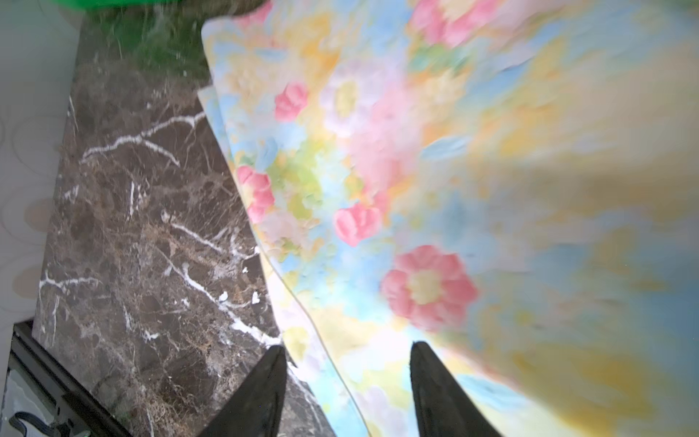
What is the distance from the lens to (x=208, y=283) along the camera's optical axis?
23.9 centimetres

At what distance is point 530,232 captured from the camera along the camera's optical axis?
12.7 centimetres

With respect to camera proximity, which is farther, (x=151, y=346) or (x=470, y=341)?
(x=151, y=346)

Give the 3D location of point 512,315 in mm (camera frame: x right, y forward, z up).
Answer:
(85, 127, -48)

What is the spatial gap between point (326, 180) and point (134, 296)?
11.10 inches

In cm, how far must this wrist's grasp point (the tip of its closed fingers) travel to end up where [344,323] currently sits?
7.2

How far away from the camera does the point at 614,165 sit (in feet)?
0.36

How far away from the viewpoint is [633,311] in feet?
0.35

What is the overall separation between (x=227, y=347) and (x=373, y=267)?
162 mm

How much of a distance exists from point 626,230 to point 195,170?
0.32m

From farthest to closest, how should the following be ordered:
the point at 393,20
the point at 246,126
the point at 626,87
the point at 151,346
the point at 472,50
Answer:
1. the point at 151,346
2. the point at 246,126
3. the point at 393,20
4. the point at 472,50
5. the point at 626,87

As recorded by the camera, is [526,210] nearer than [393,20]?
Yes

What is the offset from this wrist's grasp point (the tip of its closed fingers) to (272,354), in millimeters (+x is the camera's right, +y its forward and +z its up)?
(-27, -10, 6)

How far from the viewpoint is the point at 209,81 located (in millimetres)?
255

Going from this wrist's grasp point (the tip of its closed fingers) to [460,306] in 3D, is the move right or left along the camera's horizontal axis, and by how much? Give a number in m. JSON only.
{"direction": "right", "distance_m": 0.063}

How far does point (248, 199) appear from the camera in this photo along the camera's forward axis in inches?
7.46

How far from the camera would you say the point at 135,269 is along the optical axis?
0.29 meters

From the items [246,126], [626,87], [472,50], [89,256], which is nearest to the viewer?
[626,87]

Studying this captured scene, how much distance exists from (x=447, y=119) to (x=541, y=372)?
13.1cm

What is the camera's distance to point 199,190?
252 millimetres

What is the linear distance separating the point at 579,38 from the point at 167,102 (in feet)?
1.19

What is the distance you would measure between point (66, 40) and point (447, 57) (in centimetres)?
63.8

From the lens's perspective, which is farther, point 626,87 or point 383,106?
point 383,106

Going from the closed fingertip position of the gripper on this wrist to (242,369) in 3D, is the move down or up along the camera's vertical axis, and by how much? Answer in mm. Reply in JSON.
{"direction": "down", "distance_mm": 75}

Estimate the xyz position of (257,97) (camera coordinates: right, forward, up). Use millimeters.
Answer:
(-74, 201, 91)

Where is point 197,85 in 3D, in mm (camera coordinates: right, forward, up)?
(-162, 264, 133)

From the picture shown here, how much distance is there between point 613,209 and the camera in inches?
4.36
